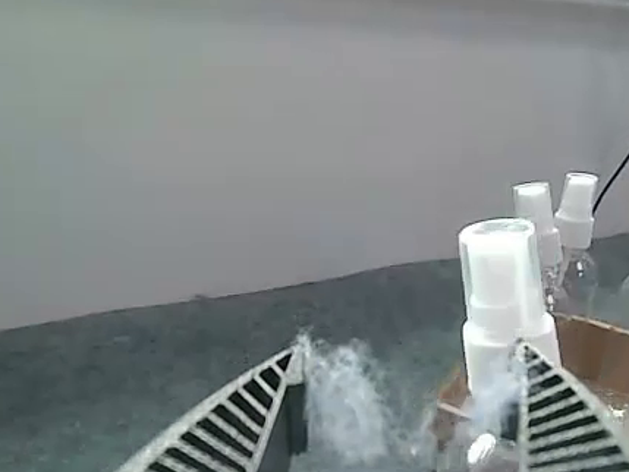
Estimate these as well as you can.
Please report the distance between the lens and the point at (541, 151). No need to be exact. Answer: 62 cm.
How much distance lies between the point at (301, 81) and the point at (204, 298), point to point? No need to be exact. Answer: 18 cm.
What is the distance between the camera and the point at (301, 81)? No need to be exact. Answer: 48 cm.
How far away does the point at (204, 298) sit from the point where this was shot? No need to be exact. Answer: 51 cm.
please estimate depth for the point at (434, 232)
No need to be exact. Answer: 59 cm.
